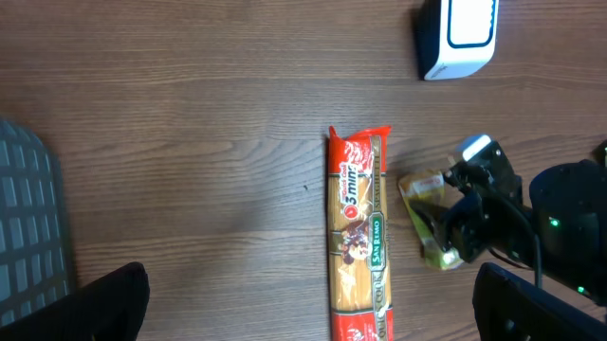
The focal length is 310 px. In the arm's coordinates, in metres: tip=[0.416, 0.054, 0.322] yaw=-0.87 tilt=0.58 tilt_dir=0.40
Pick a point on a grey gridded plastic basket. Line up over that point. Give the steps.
Grey gridded plastic basket: pixel (36, 268)
Spot straight below the gripper: (256, 219)
Error right in the image ~ -0.206 m
Error up in the image ~ -0.041 m
Image right, in the arm's axes = (cos(yaw), sin(yaw)) = (cos(-0.87), sin(-0.87)) = (0.645, -0.764)
Image up, in the arm's axes = (-sin(yaw), cos(yaw)) = (0.764, 0.645)
Move = error right * image right + error up * image up = -0.206 * (0.645, -0.764) + (-0.041) * (0.764, 0.645) = (-0.164, 0.131) m
Goal = tip + move = (0.416, 0.054) + (-0.164, 0.131) = (0.252, 0.185) m
Distance to move = sqrt((-0.164)**2 + 0.131**2) = 0.210 m
Lined up before the move (within 0.02 m)? 0.210 >= 0.02, so no
